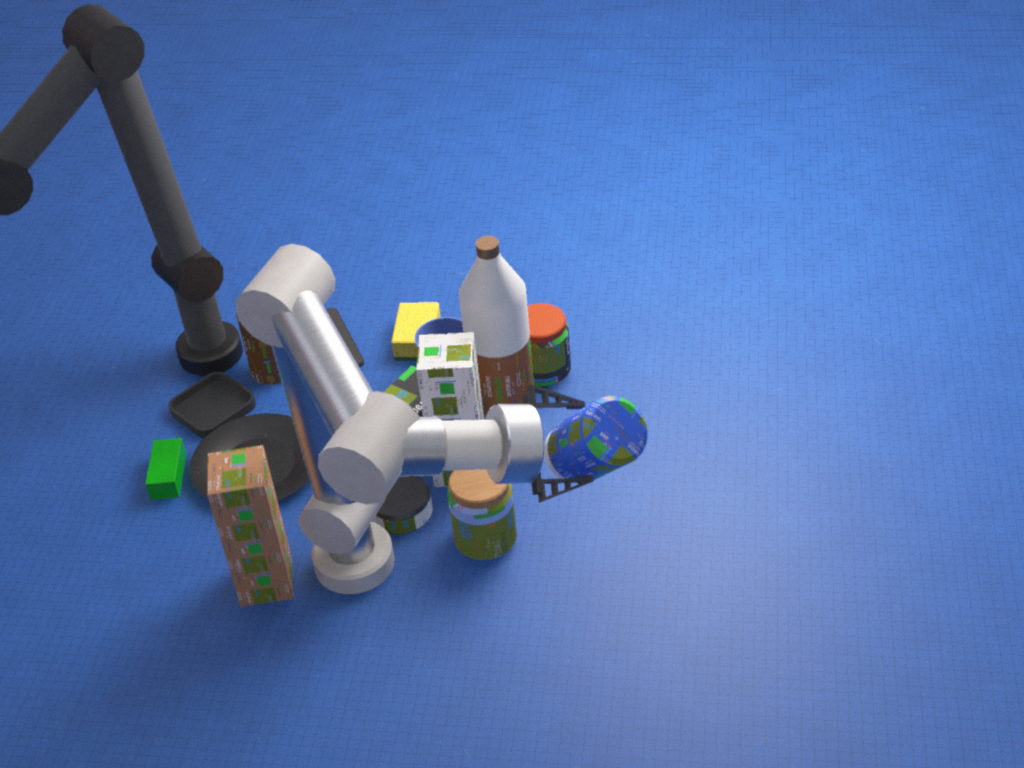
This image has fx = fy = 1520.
From this vantage point, how far off is the box @ (250, 525)?
[a] 4.0ft
[b] 6.0ft
[b] 6.0ft
How far is the can @ (405, 506) away from the box @ (250, 525)?
[a] 1.4ft
[b] 0.8ft
[b] 0.8ft
Taking the can @ (405, 506) as the closer one, how much farther is the point at (406, 206)?
[a] 0.9ft
[b] 1.8ft
[c] 0.4ft
[b] 1.8ft
Which one is more in the foreground, the point at (453, 154) or the jar @ (596, 439)?
[a] the jar @ (596, 439)
[b] the point at (453, 154)
[a] the jar @ (596, 439)
The point at (150, 2) or the point at (508, 274): which one is farther away from the camera?
[a] the point at (508, 274)
[b] the point at (150, 2)
[b] the point at (150, 2)
Which is closer to where the photo was taken from, the point at (621, 345) or the point at (380, 561)?
[a] the point at (621, 345)
[b] the point at (380, 561)
[b] the point at (380, 561)
Tell me the distance between the camera and the point at (261, 367).
[a] 7.2ft
[b] 15.1ft
[a] 7.2ft
Please give distance of the point at (621, 345) from the jar @ (596, 439).
[a] 1.2ft
[b] 0.7ft
[c] 2.3ft
[c] 2.3ft
